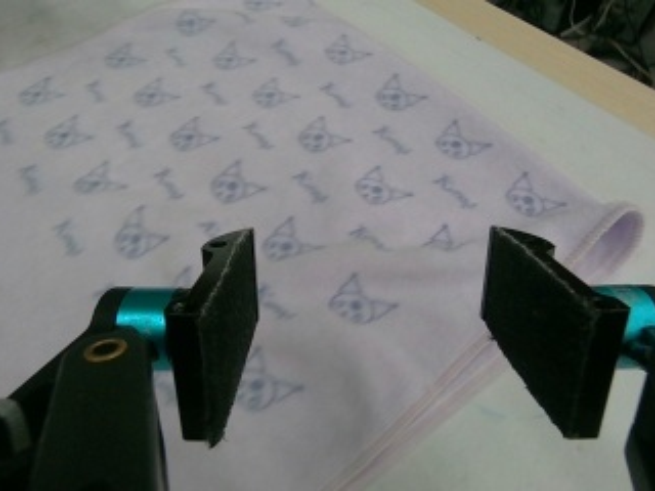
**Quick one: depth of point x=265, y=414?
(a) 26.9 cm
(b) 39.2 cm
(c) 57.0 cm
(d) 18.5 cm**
d

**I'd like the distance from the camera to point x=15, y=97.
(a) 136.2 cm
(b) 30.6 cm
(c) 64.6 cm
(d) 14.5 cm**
b

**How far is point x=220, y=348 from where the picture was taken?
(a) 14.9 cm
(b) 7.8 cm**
b

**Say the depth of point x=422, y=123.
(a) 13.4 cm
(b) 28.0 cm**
b

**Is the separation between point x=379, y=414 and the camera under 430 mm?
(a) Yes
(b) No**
a

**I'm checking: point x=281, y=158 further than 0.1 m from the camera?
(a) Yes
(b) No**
a

